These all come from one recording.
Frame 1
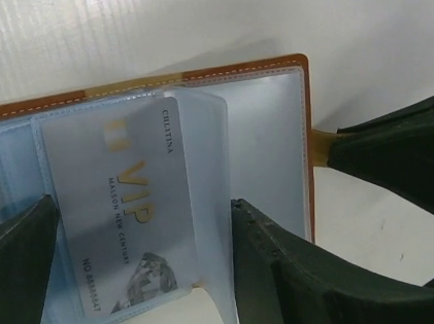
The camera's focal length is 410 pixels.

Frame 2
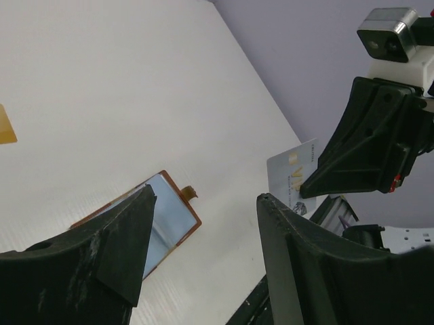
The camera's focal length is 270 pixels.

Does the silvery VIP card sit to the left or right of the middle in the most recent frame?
right
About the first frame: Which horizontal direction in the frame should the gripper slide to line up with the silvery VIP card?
left
